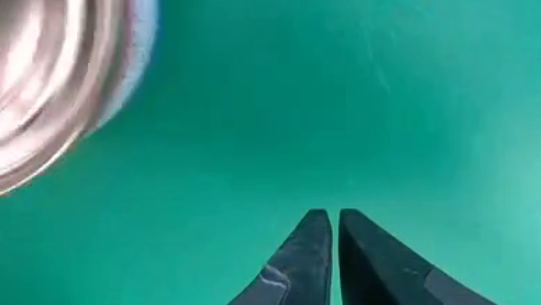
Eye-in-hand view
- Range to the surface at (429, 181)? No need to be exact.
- 5 inches
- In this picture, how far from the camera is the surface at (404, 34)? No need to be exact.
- 5 inches
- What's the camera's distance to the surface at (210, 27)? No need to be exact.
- 5 inches
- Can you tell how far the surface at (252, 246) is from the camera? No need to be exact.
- 6 inches
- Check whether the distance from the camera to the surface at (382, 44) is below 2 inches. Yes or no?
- no
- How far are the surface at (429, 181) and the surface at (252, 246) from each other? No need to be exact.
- 2 inches
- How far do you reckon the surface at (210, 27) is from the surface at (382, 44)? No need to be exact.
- 2 inches
